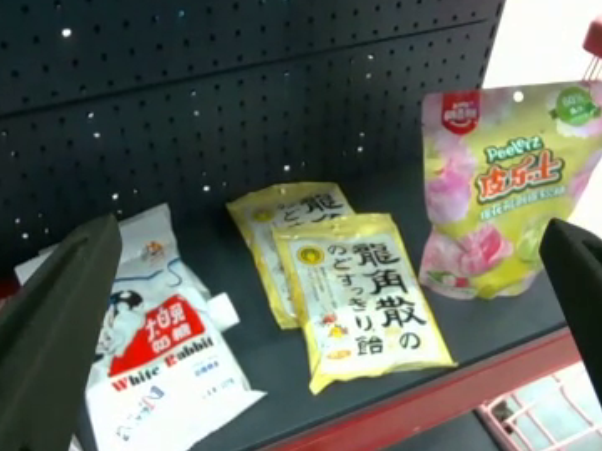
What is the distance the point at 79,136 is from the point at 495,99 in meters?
0.380

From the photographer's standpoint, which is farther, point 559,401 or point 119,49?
point 559,401

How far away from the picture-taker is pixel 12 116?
489 millimetres

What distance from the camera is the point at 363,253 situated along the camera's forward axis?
566mm

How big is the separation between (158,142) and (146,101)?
0.046m

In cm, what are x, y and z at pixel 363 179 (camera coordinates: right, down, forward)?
(7.8, -5.6, 69.0)

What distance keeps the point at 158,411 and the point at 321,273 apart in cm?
20.0

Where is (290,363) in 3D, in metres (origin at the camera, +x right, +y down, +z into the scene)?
(-0.010, 0.126, 0.492)

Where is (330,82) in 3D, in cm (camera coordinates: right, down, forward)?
(3.2, -15.3, 60.2)

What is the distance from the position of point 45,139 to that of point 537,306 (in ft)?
1.654

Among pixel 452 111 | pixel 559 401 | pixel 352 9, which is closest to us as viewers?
pixel 452 111

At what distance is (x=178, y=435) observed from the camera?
430 millimetres

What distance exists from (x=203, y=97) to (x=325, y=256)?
200 mm

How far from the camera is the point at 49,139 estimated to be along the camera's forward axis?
0.513 meters

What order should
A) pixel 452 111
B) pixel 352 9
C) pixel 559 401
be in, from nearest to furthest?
pixel 452 111
pixel 352 9
pixel 559 401

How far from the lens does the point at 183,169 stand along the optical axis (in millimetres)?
592

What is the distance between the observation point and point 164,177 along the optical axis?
59.0 centimetres

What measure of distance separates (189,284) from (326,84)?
265 mm

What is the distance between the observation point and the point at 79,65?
1.598 ft

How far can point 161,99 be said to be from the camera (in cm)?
53.7

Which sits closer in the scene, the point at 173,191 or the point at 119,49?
the point at 119,49

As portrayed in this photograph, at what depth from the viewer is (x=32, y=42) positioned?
18.18 inches
